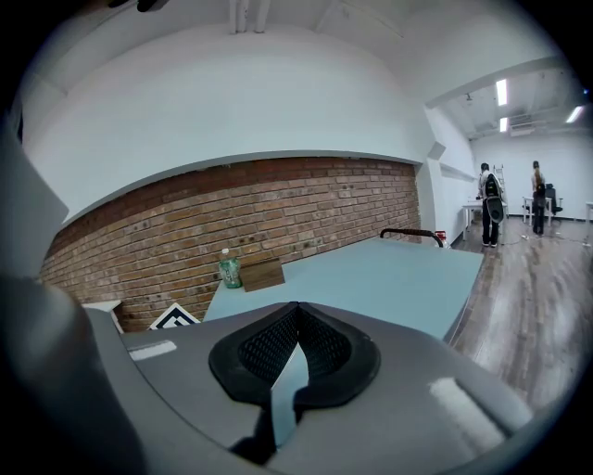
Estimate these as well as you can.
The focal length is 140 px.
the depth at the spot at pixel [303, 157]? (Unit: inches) 33.9 in
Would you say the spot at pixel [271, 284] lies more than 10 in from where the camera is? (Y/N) Y
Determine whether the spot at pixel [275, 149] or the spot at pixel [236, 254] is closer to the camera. the spot at pixel [275, 149]
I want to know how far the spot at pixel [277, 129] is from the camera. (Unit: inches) 26.0 in
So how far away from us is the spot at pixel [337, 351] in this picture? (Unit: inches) 2.5 in
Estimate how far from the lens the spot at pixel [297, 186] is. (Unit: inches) 34.1 in
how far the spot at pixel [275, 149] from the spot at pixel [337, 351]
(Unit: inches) 32.0 in
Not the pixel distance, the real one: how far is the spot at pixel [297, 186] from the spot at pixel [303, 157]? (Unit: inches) 8.1 in
